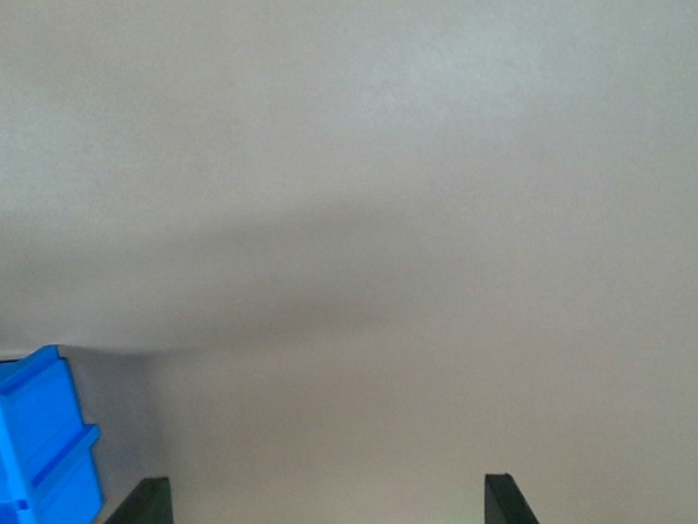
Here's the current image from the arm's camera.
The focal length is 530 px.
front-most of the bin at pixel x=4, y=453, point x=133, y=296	The bin at pixel x=4, y=453.
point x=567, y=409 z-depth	65.9 centimeters.
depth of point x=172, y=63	59.2 centimeters.
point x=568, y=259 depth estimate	61.5 centimeters.
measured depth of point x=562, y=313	63.0 centimeters.
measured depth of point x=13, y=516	70.6 centimeters.
